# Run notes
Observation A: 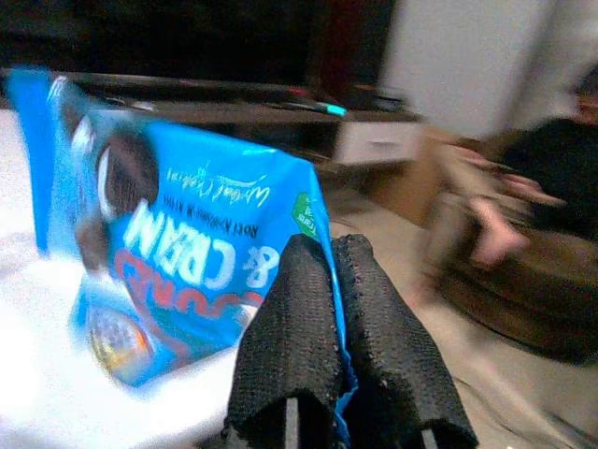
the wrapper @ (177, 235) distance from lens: 13 centimeters
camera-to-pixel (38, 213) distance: 20 centimeters
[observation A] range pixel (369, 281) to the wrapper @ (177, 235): 9 centimeters
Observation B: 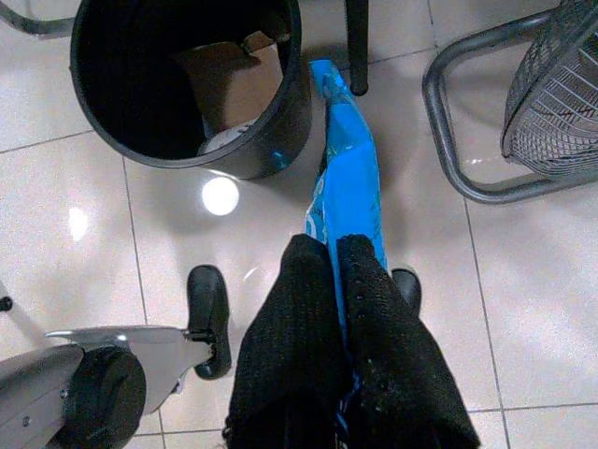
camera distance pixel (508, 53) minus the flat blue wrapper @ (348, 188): 46 centimeters
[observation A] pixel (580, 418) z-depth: 93 centimeters
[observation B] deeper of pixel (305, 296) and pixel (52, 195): pixel (52, 195)
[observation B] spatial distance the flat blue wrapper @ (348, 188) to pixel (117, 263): 67 centimeters
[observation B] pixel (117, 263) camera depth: 68 centimeters
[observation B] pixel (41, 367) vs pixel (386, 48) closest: pixel (41, 367)
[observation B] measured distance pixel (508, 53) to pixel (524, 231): 27 centimeters
